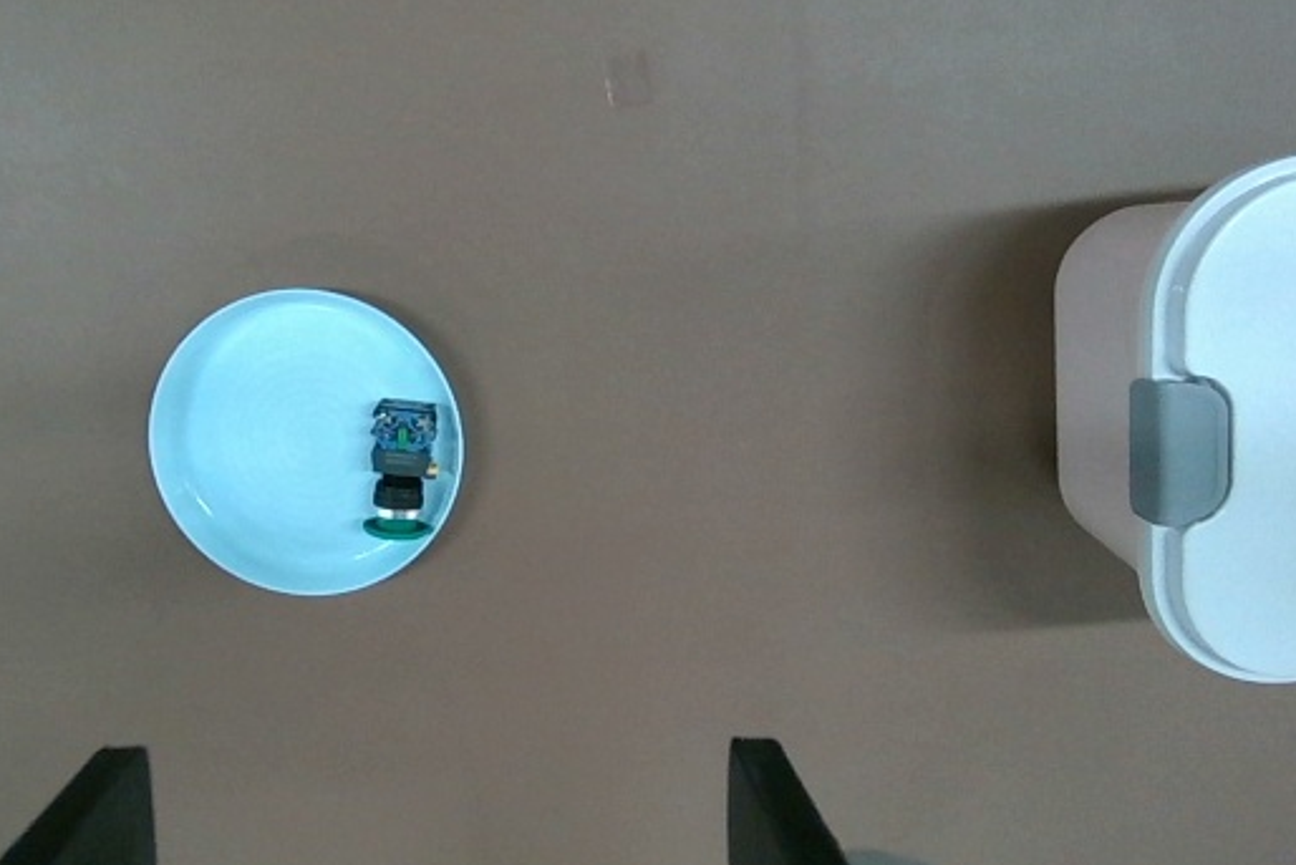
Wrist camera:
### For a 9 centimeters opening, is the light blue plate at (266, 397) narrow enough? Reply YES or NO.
NO

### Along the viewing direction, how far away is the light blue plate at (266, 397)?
Approx. 0.576 meters

